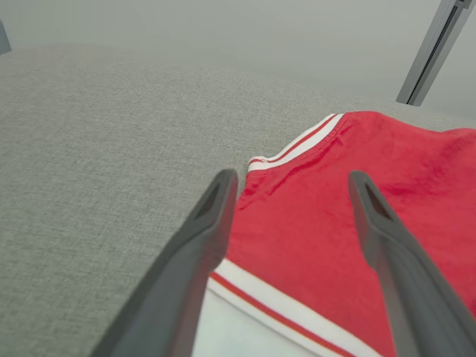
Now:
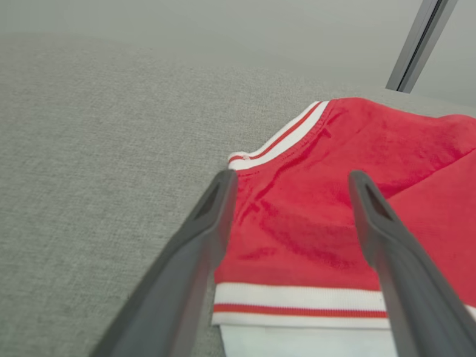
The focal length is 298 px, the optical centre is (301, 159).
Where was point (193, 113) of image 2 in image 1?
[220, 122]
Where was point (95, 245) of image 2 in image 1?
[141, 235]
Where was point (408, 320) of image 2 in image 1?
on the gripper
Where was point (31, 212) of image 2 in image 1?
[85, 205]
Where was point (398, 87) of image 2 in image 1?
[408, 101]
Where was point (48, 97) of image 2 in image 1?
[92, 104]
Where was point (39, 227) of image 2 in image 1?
[92, 219]
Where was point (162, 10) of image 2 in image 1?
[185, 22]
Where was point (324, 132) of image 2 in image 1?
[337, 141]
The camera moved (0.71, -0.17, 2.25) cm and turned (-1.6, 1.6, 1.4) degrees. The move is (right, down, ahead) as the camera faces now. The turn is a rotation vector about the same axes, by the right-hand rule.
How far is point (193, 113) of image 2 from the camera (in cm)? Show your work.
Match in image 1: (220, 122)
Lens distortion: small
Without the rotation = (220, 122) rotated by (1.6, -1.6, -1.4) degrees = (210, 115)
Disparity in x = 210 - 193 = 17 px
Pixels from centre = 210 - 301 = -91 px
Depth = (focal length * move right - pixels from centre * move ahead) / disparity = (298 * 0.71 - (-91) * 2.25) / 17 = (211.58 - (-204.75)) / 17 = 416.33 / 17 = 24.5 cm
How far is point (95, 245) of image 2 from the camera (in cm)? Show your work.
Match in image 1: (141, 235)
Lens distortion: small
Without the rotation = (141, 235) rotated by (1.6, -1.6, -1.4) degrees = (133, 231)
Disparity in x = 133 - 95 = 38 px
Pixels from centre = 133 - 301 = -168 px
Depth = (focal length * move right - pixels from centre * move ahead) / disparity = (298 * 0.71 - (-168) * 2.25) / 38 = (211.58 - (-378)) / 38 = 589.58 / 38 = 15.5 cm
